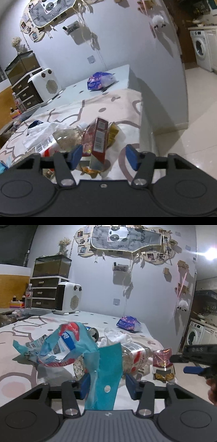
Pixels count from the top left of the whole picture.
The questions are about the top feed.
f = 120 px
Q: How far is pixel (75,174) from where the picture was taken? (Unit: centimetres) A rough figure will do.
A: 20 centimetres
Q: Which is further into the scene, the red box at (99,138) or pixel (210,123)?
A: pixel (210,123)
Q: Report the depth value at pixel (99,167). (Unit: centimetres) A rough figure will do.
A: 17 centimetres
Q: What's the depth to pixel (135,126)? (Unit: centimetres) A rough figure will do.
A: 28 centimetres
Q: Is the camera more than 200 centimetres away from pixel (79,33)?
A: no
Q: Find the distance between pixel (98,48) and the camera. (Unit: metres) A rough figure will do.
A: 0.88 metres
